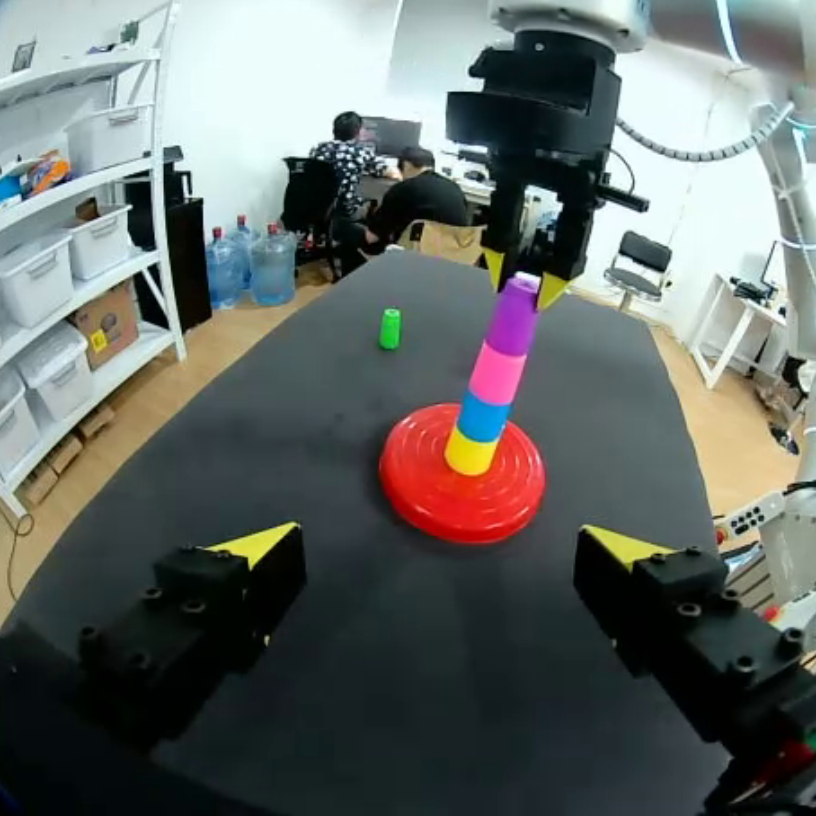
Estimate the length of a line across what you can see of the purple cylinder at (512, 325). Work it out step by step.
Real span ≈ 6.4 cm
Endpoints: (504, 354), (528, 275)
Span in the image = sqrt((528 - 504)^2 + (354 - 275)^2) = 83 px
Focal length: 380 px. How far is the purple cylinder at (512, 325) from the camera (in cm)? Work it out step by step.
Depth = focal length * real span / span in the image = 380 * 6.4 / 83 = 29.3 cm
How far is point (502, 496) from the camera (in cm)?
34.8
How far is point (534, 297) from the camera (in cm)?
26.5
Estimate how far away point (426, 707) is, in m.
0.20
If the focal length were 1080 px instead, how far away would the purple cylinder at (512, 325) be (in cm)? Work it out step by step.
Depth = focal length * real span / span in the image = 1080 * 6.4 / 83 = 83.3 cm
